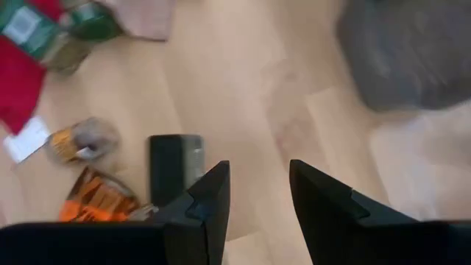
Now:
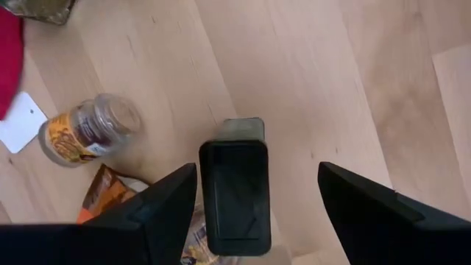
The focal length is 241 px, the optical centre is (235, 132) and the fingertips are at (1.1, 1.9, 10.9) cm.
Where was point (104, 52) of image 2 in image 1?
[98, 92]
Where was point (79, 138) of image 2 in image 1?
[74, 145]
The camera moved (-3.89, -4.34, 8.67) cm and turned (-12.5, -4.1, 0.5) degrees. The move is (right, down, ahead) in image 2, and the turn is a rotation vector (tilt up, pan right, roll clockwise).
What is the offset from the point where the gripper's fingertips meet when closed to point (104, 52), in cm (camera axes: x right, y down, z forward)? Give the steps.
In image 1: (98, 92)
Lens distortion: small
Without the rotation = (98, 92) rotated by (12.5, 4.1, -0.5) degrees = (112, 39)
Parallax in y = 39 - 52 = -13 px
Pixels from centre = 39 - 132 = -93 px
Depth = (focal length × move down - pixels from centre × move ahead) / parallax = (241 × (-4.34) - (-93) × 8.67) / (-13) = (-1045.94 - (-806.31)) / (-13) = -239.63 / (-13) = 18.4 cm
Right of the camera = (x - centre x) × depth / focal length = (104 - 235) × 18.4 / 241 = -10.0 cm
Down from the camera = (y - centre y) × depth / focal length = (52 - 132) × 18.4 / 241 = -6.1 cm
From the fingertips = (right, down, depth) - fingertips = (-10.0, -6.1, 18.4) - (1.1, 1.9, 10.9) = (-11.1, -8.0, 7.5) cm
If I closed now, would that point be between the fingertips? no
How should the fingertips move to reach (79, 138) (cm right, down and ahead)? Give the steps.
In image 1: (74, 145)
Lens distortion: small
Without the rotation = (74, 145) rotated by (12.5, 4.1, -0.5) degrees = (96, 94)
Parallax in y = 94 - 138 = -44 px
Pixels from centre = 94 - 132 = -38 px
Depth = (focal length × move down - pixels from centre × move ahead) / parallax = (241 × (-4.34) - (-38) × 8.67) / (-44) = (-1045.94 - (-329.46)) / (-44) = -716.48 / (-44) = 16.3 cm
Right of the camera ≈ -10.7 cm
Down from the camera ≈ 0.5 cm
From the fingertips = (right, down, depth) - fingertips = (-10.7, 0.5, 16.3) - (1.1, 1.9, 10.9) = (-11.8, -1.4, 5.4) cm
If I closed now, would that point be between the fingertips? no
